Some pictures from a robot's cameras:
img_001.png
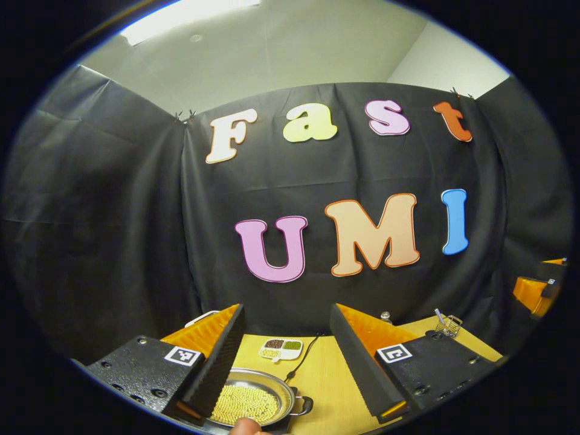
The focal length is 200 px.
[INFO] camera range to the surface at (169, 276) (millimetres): 692
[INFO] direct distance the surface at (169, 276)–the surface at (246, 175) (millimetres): 616
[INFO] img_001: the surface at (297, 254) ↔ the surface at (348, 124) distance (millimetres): 663
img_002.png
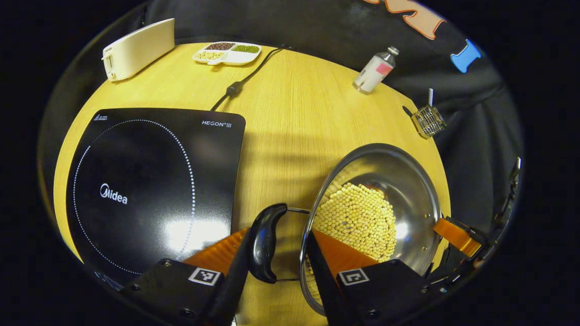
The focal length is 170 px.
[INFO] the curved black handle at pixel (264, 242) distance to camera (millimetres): 109
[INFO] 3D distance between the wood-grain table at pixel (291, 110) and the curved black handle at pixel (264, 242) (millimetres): 239
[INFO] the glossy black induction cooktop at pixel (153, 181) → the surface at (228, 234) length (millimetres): 88
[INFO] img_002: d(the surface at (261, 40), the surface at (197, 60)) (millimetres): 268
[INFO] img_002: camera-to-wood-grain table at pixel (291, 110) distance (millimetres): 273
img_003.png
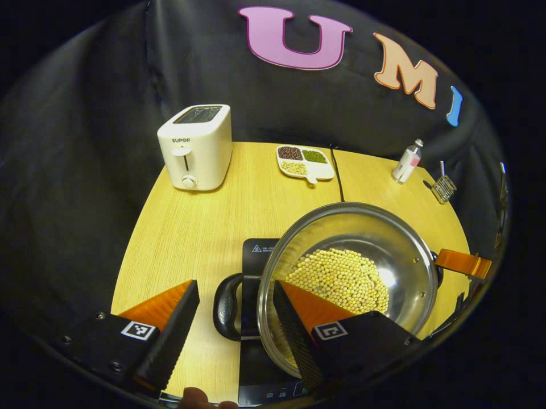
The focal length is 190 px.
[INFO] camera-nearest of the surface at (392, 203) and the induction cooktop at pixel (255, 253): induction cooktop at pixel (255, 253)
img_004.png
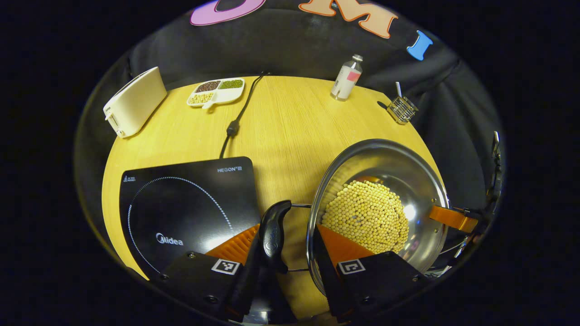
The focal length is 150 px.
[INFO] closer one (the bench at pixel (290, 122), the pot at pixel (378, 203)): pot
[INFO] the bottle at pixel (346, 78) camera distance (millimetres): 329
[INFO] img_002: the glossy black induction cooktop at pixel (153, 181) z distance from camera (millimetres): 109
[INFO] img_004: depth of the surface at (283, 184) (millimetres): 231
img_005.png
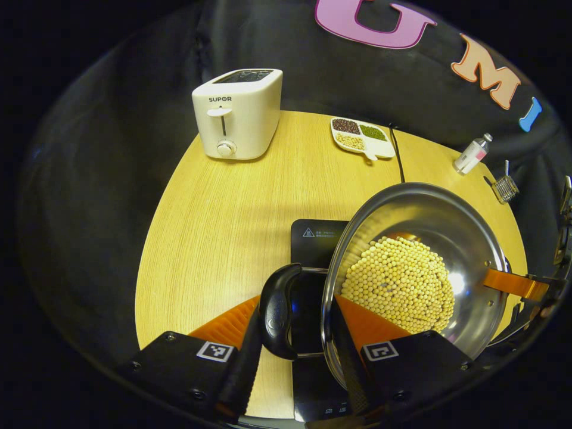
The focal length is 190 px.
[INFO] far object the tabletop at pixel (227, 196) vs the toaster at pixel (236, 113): tabletop
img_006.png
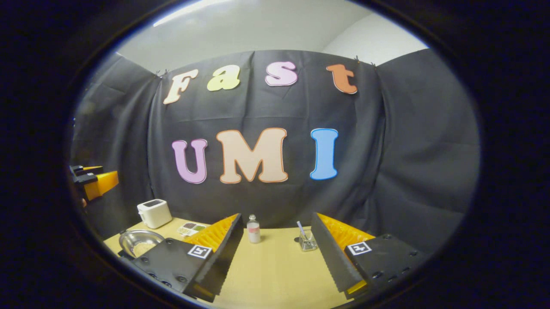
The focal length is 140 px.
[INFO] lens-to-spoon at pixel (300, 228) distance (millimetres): 559
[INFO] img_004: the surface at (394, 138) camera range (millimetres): 371
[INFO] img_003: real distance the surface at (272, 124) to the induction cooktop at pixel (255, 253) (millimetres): 495
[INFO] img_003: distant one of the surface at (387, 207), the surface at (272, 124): surface at (272, 124)
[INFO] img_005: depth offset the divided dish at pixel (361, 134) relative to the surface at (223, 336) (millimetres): 321
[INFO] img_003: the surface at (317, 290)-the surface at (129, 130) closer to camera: surface at (317, 290)
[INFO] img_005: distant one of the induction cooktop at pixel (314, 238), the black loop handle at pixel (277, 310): induction cooktop
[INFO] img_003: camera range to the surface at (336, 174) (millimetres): 502
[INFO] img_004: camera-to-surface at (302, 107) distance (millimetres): 354
